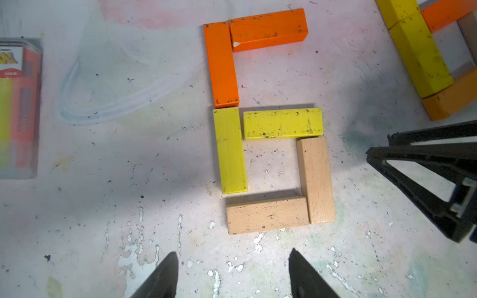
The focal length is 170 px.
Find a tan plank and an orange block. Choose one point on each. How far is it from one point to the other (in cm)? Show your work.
Tan plank: at (312, 148), depth: about 18.7 cm
Orange block: at (259, 31), depth: about 19.0 cm
Gap across the image: about 13.8 cm
Depth gap = 19.0 - 18.7 = 0.3 cm
Distance = sqrt(gap across the image^2 + depth gap^2) = sqrt(13.8^2 + 0.3^2) = 13.8 cm
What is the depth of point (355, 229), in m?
0.198
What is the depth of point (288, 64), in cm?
20.3
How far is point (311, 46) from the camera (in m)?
0.205
